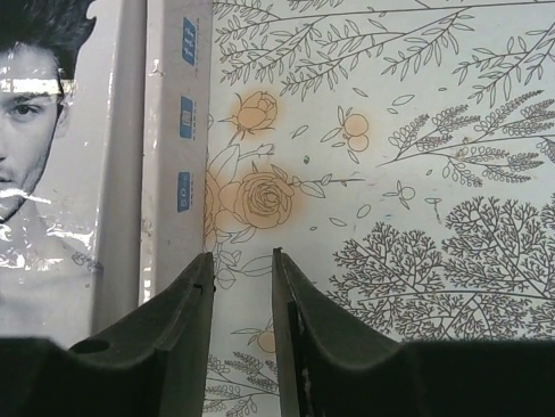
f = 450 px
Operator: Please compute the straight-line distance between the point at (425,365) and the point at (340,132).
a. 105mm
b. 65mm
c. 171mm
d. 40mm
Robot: c
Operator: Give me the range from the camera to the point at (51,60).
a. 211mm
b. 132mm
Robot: b
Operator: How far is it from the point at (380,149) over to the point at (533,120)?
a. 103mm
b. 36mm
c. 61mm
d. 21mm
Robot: c
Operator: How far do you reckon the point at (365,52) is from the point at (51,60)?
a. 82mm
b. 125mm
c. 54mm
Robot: b
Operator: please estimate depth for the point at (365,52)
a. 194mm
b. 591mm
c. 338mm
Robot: a
